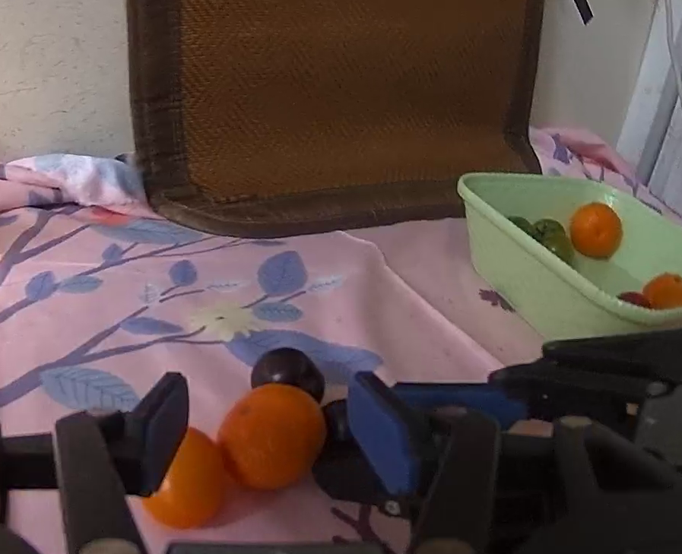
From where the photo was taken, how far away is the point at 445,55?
0.45 m

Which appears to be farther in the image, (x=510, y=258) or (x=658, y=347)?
(x=510, y=258)

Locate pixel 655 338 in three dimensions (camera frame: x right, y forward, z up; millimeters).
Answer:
(118, 188, -24)

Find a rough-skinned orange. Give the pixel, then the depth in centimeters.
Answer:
[273, 438], 17.4 centimeters

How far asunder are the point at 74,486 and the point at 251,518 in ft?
0.38

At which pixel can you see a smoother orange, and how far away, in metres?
(188, 484), 0.159 metres

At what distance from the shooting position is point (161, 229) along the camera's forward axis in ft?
1.12

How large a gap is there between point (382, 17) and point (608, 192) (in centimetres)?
22.5

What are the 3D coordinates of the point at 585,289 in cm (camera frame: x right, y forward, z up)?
(11.7, 25.4, -0.7)

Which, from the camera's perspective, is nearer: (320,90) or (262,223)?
(262,223)

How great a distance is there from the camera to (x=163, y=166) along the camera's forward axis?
0.39 meters

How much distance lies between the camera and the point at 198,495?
160 millimetres

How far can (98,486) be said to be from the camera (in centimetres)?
7.3

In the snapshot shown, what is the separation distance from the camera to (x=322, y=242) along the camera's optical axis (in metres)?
0.36

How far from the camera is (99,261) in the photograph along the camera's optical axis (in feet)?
0.96

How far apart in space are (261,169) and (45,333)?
227 millimetres

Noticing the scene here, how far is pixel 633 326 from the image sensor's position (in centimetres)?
24.9

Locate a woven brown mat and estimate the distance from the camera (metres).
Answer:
(340, 12), 0.391 metres

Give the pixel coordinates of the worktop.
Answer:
[81,278]

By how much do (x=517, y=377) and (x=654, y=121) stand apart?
0.63 m

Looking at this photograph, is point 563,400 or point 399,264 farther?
point 399,264
